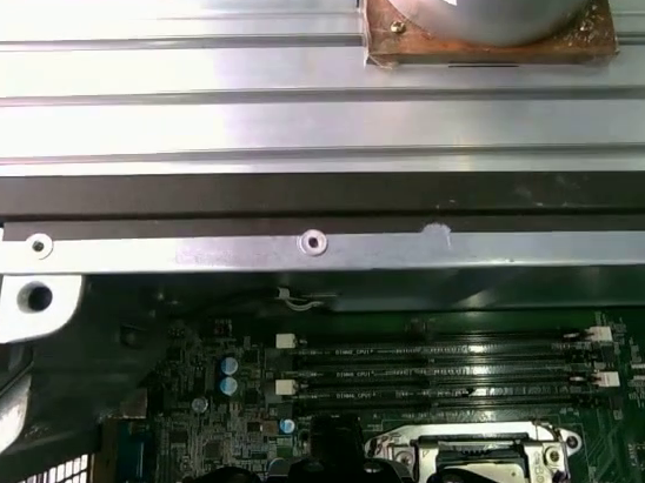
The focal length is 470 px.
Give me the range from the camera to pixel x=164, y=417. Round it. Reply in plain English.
About 22 cm.
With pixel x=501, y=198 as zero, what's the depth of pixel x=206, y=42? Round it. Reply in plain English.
Pixel x=206, y=42 is 21 cm farther back.
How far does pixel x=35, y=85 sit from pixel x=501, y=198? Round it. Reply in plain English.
Just about 29 cm.
